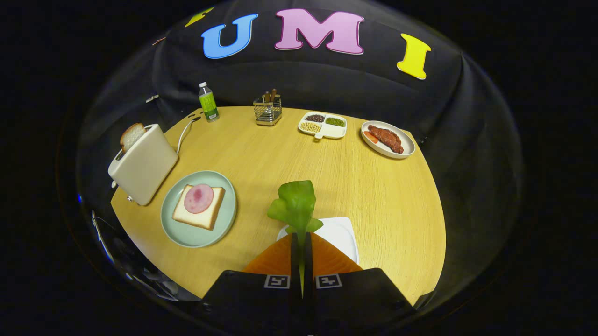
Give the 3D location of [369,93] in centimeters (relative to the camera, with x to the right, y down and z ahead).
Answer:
(27.9, -39.6, 52.3)

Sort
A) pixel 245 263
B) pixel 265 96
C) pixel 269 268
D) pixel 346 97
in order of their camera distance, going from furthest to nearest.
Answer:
pixel 346 97 → pixel 265 96 → pixel 245 263 → pixel 269 268

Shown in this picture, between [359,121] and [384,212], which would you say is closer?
[384,212]

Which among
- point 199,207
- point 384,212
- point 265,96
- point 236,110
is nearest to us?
point 199,207

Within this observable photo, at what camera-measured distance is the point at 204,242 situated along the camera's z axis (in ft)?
0.725

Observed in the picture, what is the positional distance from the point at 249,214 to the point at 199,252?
151 millimetres

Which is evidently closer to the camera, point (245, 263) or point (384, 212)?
point (245, 263)

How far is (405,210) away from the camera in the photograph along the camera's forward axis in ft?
0.937

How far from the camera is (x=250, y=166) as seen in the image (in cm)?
38.2

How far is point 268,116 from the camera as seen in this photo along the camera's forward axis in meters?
0.485

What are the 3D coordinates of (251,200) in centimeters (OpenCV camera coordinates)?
(-11.1, 6.5, 31.3)

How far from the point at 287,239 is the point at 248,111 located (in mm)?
657

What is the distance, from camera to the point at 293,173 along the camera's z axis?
363 mm

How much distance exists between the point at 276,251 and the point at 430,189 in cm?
43.1

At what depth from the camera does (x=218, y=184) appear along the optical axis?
1.030ft

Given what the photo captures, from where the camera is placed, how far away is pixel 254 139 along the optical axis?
46.0 cm

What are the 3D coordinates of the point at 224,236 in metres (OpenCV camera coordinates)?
(-0.153, 0.140, 0.249)

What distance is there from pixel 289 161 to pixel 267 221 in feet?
0.616

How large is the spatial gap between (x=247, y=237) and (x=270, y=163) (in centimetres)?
22.1

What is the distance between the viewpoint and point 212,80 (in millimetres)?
557

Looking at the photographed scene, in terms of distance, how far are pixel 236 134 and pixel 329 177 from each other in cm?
36.4

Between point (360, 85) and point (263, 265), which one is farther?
point (360, 85)

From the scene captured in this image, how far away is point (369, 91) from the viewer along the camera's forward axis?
1.686ft
